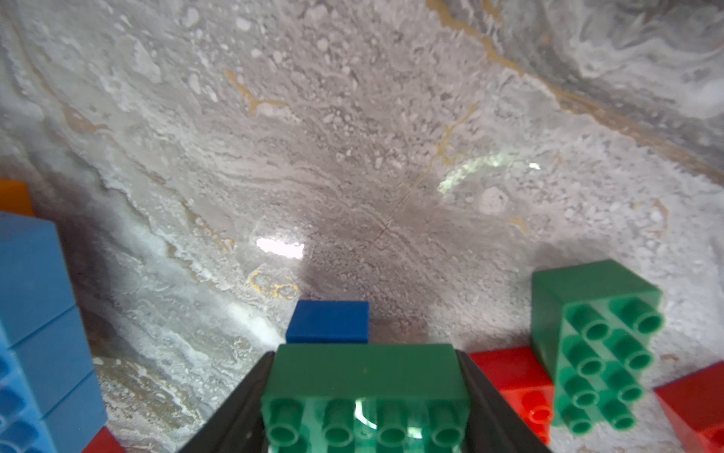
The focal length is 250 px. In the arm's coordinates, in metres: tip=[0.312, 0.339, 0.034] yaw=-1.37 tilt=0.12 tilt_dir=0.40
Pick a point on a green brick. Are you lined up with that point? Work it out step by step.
Green brick: at (350, 398)
Spot straight below the gripper: (364, 367)
Error right in the image ≈ -0.004 m
Error up in the image ≈ 0.008 m (measured in the arm's xy plane; from this camera angle, the point appears below the landing spot)
Image right, in the arm's axes = (cos(yaw), sin(yaw)) = (cos(-1.37), sin(-1.37)) = (0.199, -0.980)
Image up, in the arm's axes = (-sin(yaw), cos(yaw)) = (0.980, 0.199)
Move = error right × image right + error up × image up = -0.004 × (0.199, -0.980) + 0.008 × (0.980, 0.199) = (0.007, 0.006) m
Goal = tip + move = (0.312, 0.339) + (0.007, 0.006) = (0.319, 0.345) m
Distance to move = √(0.007² + 0.006²) = 0.009 m
Lined up (within 0.02 m)? 0.009 < 0.02, so yes
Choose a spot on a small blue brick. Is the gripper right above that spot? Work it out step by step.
Small blue brick: at (325, 321)
Spot straight below the gripper: (364, 367)
Error right in the image ≈ -0.015 m
Error up in the image ≈ 0.009 m
Image right, in the arm's axes = (cos(yaw), sin(yaw)) = (cos(-1.37), sin(-1.37)) = (0.199, -0.980)
Image up, in the arm's axes = (-sin(yaw), cos(yaw)) = (0.980, 0.199)
Move = error right × image right + error up × image up = -0.015 × (0.199, -0.980) + 0.009 × (0.980, 0.199) = (0.006, 0.016) m
Goal = tip + move = (0.312, 0.339) + (0.006, 0.016) = (0.318, 0.355) m
Distance to move = √(0.006² + 0.016²) = 0.017 m
Lined up (within 0.02 m)? 0.017 < 0.02, so yes
